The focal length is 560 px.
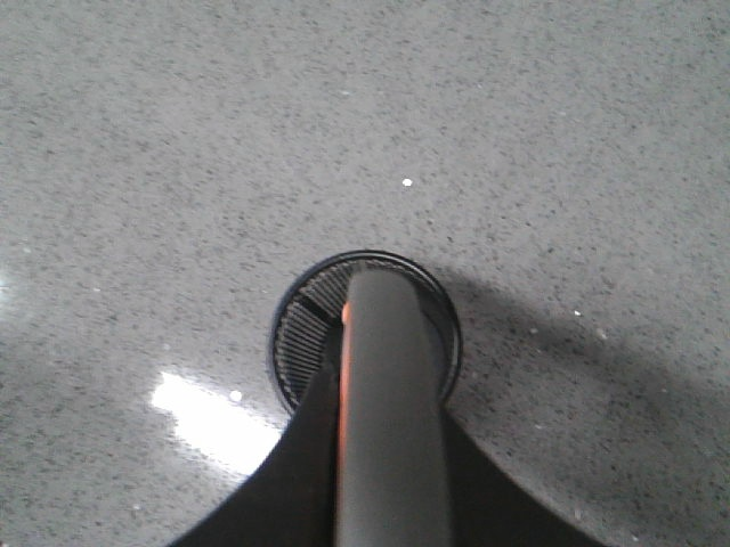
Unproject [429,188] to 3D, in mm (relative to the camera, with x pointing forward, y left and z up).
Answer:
(376, -40, 49)

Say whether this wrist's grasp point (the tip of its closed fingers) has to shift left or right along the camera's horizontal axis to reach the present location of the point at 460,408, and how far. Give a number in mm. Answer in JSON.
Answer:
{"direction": "right", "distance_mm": 53}

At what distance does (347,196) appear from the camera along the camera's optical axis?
0.381 m

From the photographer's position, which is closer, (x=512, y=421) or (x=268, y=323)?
(x=512, y=421)

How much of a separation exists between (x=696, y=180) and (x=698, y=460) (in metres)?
0.168

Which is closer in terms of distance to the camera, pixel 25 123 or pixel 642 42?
pixel 642 42

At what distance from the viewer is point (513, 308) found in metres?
0.346

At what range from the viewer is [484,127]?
38.4 cm

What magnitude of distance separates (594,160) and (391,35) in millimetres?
172

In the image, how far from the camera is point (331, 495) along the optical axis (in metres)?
0.072

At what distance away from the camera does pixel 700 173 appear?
354 millimetres

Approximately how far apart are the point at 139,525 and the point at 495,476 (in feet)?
1.084

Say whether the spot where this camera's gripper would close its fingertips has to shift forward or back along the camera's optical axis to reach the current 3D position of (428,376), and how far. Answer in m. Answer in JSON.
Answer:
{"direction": "back", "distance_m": 0.029}

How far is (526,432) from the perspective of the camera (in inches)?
12.76

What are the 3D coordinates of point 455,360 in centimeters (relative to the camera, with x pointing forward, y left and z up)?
(24.9, -3.8, -4.4)

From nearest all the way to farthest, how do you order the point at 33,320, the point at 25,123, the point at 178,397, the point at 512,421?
1. the point at 512,421
2. the point at 178,397
3. the point at 33,320
4. the point at 25,123

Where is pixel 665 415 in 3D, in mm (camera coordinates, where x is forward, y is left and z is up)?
(317, -166, -86)

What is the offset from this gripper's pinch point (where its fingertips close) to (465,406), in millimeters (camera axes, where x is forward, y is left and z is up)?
(216, -57, -54)

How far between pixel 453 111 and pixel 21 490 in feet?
1.229

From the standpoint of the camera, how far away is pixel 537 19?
0.402m

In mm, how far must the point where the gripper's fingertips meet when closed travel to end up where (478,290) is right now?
245

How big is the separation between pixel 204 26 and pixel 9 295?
245 millimetres

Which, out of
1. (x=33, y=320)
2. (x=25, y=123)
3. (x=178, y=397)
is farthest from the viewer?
(x=25, y=123)

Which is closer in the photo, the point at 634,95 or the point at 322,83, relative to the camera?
the point at 634,95

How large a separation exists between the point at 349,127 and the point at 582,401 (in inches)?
9.25

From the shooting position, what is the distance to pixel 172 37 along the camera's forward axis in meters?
0.439

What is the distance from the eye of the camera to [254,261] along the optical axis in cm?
37.6
